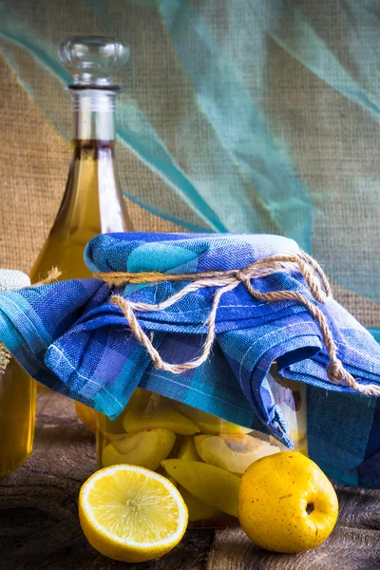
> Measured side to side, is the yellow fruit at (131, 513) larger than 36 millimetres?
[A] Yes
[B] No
A
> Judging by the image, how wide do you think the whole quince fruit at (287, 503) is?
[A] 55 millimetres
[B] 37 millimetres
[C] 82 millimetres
A
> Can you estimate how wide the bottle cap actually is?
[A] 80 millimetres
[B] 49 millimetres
B
